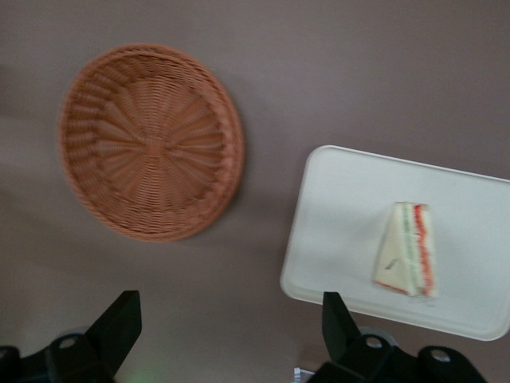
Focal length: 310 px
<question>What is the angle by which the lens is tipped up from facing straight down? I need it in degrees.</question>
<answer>12°</answer>
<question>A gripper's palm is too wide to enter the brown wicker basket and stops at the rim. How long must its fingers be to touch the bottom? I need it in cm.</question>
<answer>4.6 cm</answer>
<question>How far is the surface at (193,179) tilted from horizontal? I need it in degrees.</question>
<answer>3°</answer>
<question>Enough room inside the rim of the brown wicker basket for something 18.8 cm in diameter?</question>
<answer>yes</answer>
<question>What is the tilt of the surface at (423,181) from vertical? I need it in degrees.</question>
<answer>90°</answer>
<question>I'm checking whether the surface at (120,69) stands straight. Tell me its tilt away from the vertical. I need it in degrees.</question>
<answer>32°</answer>
